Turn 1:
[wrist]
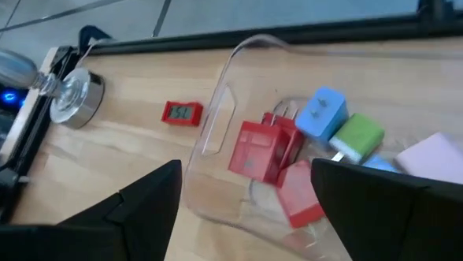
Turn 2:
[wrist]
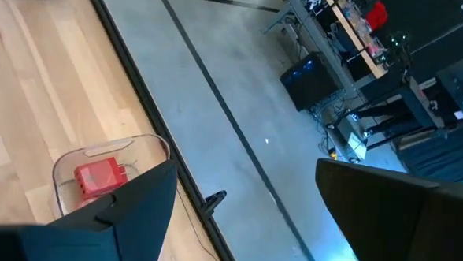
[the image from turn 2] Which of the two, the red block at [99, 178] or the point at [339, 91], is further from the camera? The point at [339, 91]
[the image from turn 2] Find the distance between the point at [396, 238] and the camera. Approx. 0.066 m
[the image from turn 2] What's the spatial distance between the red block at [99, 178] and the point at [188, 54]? Approx. 1.814 m
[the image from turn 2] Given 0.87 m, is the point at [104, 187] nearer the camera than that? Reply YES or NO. YES
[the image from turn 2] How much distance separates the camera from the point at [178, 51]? Approx. 1.993 m
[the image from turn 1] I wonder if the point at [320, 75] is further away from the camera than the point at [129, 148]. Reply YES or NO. NO
